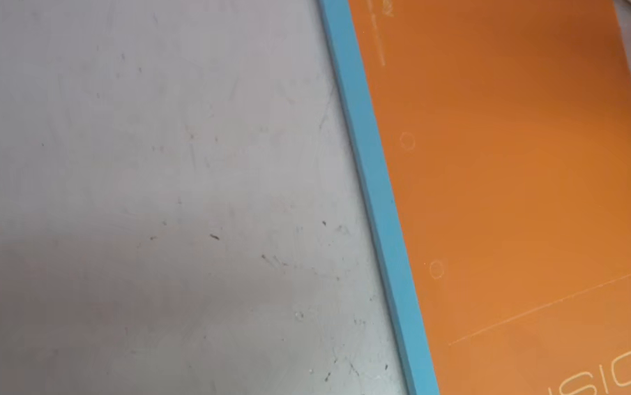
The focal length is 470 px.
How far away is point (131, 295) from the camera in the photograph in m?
0.145

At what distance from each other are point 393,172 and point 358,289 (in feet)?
0.143

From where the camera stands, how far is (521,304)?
0.185 metres

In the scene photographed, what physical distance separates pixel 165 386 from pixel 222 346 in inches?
0.72

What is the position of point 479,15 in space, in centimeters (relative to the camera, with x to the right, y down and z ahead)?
(7.4, -7.5, 20.6)

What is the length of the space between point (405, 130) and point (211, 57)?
71mm

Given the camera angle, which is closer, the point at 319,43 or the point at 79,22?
the point at 79,22

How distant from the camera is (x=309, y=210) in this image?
16.7 cm

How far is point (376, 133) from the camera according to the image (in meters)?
0.178

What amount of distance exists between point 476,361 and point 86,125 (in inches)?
5.92

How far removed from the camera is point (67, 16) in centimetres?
15.6

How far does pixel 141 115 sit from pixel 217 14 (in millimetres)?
41

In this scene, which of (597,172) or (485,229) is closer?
(485,229)

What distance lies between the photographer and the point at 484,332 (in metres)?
0.177

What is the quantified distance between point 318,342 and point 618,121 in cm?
19.0

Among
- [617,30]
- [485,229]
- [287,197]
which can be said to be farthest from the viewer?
[617,30]

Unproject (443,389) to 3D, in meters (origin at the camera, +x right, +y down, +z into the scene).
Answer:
(0.048, 0.067, 0.165)

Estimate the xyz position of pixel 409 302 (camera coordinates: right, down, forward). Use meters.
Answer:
(0.036, 0.037, 0.168)

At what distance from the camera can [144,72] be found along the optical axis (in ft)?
0.522

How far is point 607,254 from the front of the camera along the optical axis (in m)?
0.206

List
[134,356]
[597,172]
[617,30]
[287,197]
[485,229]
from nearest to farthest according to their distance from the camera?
1. [134,356]
2. [287,197]
3. [485,229]
4. [597,172]
5. [617,30]

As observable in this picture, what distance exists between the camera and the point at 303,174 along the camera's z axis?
6.64 inches

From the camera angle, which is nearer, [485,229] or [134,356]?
[134,356]
